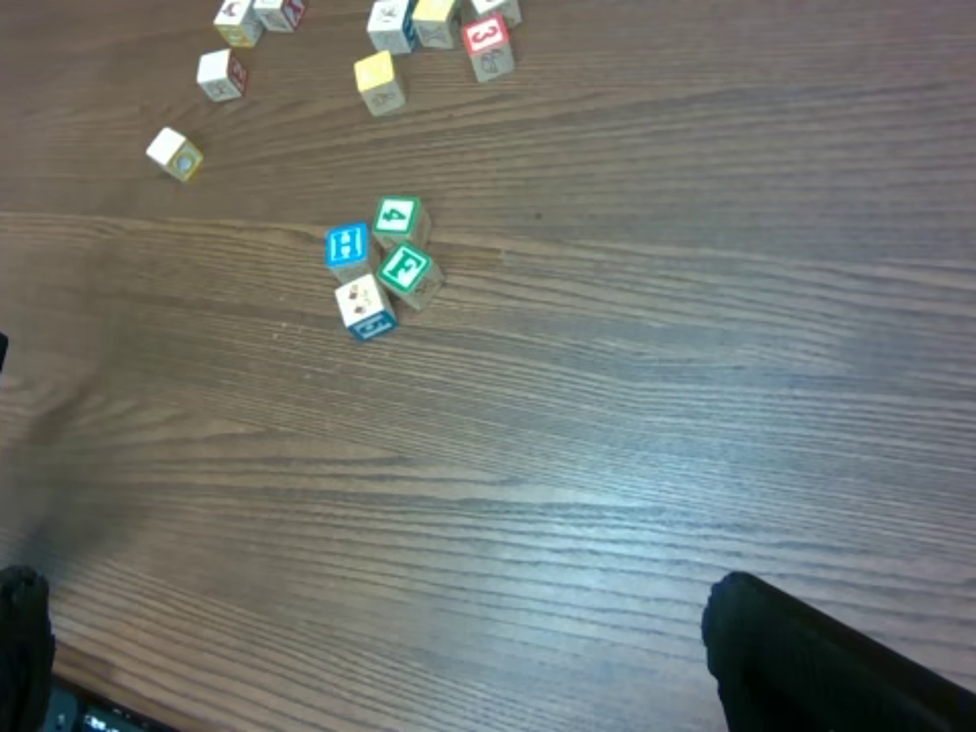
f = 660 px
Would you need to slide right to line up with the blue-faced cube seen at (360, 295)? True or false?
False
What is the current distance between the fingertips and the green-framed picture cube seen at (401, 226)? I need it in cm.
38.2 centimeters
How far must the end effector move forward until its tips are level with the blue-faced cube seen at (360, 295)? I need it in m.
0.355 meters
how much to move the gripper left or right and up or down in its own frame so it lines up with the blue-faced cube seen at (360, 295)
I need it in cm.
2.4 centimeters to the left and 7.4 centimeters down
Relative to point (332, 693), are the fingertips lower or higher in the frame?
Higher
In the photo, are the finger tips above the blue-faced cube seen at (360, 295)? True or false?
False
